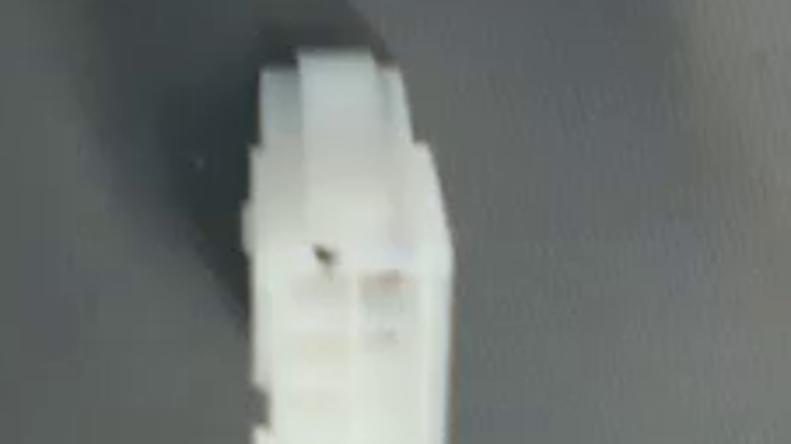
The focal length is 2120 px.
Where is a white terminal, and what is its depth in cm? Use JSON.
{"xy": [344, 316], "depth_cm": 12.8}
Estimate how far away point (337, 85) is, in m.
0.140
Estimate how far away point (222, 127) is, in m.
0.147
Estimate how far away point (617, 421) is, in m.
0.159
